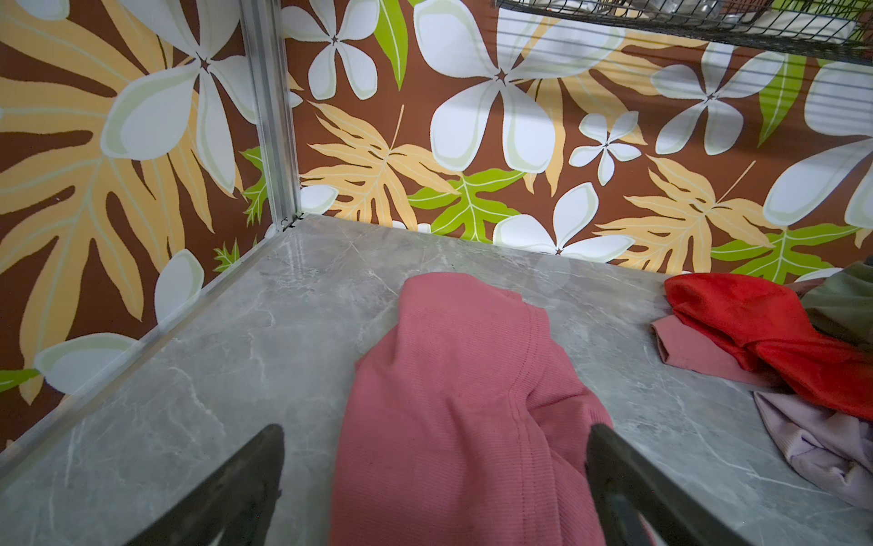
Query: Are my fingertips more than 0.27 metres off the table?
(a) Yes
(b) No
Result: (b) No
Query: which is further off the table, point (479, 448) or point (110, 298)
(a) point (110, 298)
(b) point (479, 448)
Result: (b) point (479, 448)
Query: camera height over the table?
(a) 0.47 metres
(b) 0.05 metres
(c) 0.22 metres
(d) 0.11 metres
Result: (c) 0.22 metres
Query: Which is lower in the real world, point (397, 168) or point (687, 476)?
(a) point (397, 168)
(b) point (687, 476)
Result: (b) point (687, 476)
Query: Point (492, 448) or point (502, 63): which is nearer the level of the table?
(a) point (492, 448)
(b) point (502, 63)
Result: (a) point (492, 448)
